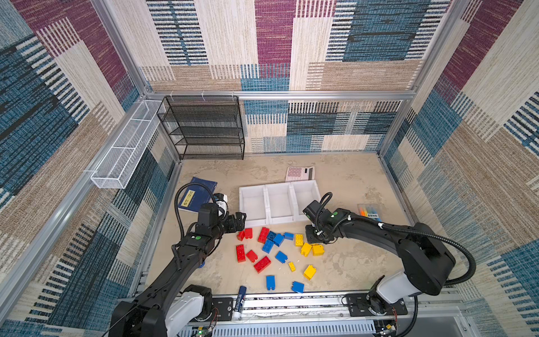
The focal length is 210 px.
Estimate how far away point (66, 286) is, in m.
0.588
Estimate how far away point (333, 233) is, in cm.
62.8
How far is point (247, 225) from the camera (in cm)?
94.2
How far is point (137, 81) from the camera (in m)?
0.883
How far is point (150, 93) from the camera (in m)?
0.932
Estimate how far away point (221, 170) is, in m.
1.163
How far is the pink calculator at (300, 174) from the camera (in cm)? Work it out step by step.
True span ≈ 15.1 cm
Opposite edges: (286, 174), (315, 174)
Span in the image = 315 - 286 = 29 px
Distance = focal length · true span / span in the image = 210 · 15.1 / 29 = 109.3 cm
